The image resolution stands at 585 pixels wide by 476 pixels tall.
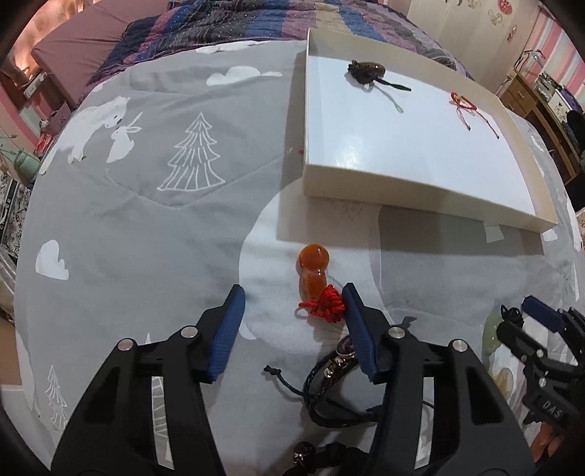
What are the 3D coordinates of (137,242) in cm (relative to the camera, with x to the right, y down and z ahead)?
(-10.6, 0.6, 12.9)

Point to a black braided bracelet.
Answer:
(329, 381)

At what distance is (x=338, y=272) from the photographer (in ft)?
0.43

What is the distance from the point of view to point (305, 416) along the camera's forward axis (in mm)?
100

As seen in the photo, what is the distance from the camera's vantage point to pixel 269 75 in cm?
19.4

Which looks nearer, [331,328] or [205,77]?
[331,328]

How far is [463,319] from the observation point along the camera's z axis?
0.12 meters

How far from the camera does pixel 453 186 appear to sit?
0.524 ft

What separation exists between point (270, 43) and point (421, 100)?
8.30 inches

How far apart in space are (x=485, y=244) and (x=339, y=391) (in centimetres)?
16.7

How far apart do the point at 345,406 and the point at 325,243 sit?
0.336ft

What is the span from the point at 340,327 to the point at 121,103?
1.063ft

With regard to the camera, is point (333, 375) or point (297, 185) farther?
point (297, 185)

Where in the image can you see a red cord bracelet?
(463,103)

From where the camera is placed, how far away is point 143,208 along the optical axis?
0.453 ft

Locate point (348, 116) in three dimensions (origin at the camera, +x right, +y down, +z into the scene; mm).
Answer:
(49, -103, 176)

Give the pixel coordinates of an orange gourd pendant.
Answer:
(312, 267)

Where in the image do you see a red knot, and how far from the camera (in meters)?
[327, 303], 0.114 meters

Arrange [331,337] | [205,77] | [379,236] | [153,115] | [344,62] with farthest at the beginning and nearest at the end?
[344,62] → [205,77] → [153,115] → [379,236] → [331,337]

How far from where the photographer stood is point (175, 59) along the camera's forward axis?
215 mm

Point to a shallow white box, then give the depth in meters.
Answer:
(369, 179), 0.119 meters

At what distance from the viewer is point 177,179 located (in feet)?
0.48

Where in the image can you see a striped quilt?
(234, 25)
